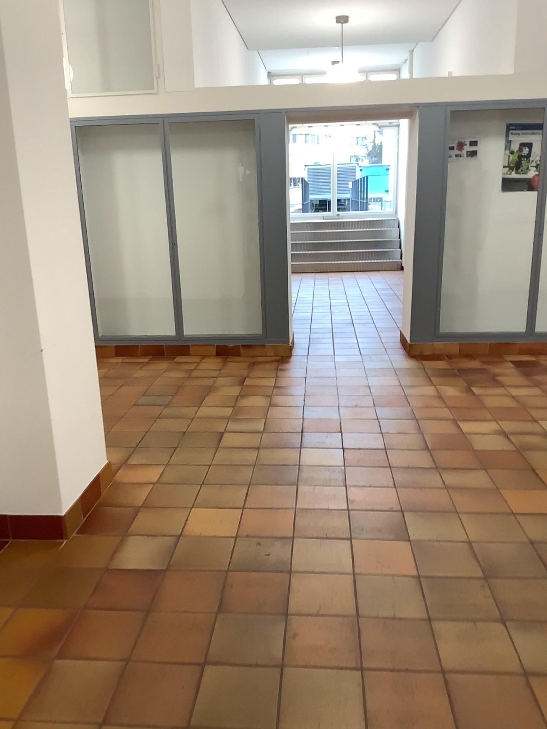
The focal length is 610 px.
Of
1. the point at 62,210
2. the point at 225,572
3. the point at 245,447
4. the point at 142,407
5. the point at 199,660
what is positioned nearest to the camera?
the point at 199,660

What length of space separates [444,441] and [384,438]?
357 millimetres

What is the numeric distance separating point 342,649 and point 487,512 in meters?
1.16

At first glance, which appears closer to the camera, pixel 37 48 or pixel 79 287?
pixel 37 48

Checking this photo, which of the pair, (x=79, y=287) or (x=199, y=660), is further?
(x=79, y=287)

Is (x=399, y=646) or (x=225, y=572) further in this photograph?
(x=225, y=572)

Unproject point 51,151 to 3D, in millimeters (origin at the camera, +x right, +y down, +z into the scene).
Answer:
(-936, -871, 2566)

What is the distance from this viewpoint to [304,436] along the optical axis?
383 centimetres

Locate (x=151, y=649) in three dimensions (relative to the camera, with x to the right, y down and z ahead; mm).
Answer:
(-407, 984, 2035)

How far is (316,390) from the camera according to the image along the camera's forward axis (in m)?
4.70

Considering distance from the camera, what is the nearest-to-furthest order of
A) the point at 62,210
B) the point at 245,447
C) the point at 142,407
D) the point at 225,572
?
1. the point at 225,572
2. the point at 62,210
3. the point at 245,447
4. the point at 142,407

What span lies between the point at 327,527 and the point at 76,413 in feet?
4.18

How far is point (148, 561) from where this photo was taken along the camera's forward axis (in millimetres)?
2529

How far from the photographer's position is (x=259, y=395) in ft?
15.1

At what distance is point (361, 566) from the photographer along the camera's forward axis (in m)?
2.45

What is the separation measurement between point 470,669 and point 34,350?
1.99 metres

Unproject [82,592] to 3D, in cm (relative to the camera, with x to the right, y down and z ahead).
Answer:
(-73, 91, 234)

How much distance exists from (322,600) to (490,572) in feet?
2.27

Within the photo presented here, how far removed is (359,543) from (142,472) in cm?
132

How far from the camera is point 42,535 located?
270cm

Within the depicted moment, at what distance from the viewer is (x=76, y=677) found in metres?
1.92

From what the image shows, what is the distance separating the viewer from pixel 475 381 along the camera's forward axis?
4828 millimetres

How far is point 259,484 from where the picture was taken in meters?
3.19
